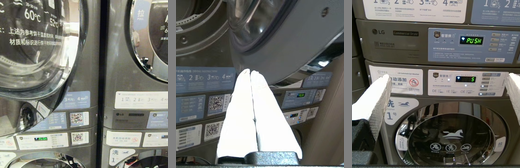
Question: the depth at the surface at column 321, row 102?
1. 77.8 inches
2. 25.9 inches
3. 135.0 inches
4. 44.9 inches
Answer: 4

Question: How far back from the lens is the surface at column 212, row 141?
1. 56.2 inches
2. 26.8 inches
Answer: 2

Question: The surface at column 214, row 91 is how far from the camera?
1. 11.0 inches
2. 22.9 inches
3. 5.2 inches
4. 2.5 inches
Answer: 2

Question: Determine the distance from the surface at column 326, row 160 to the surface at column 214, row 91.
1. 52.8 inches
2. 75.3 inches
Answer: 1

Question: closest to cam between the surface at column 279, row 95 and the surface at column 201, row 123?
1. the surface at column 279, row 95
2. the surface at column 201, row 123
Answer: 2

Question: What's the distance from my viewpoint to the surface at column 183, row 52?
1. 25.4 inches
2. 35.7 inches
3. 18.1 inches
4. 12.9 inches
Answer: 3

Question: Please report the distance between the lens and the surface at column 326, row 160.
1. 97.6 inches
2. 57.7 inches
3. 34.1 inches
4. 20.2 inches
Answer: 2

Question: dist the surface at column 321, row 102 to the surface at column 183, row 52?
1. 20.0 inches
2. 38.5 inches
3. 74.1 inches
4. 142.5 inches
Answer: 2

